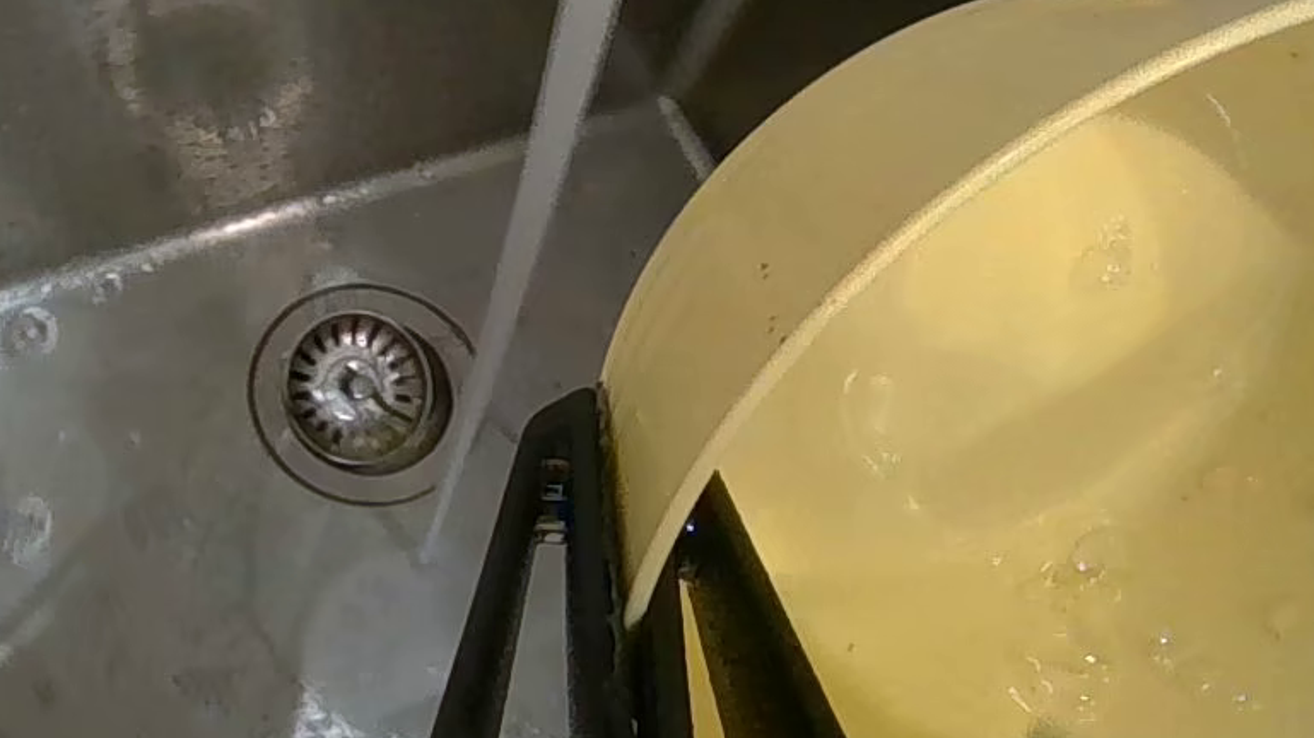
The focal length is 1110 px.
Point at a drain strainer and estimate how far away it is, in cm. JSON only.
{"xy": [359, 351], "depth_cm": 56.3}
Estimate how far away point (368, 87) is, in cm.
51.5
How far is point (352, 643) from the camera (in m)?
0.520
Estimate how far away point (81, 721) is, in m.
0.489
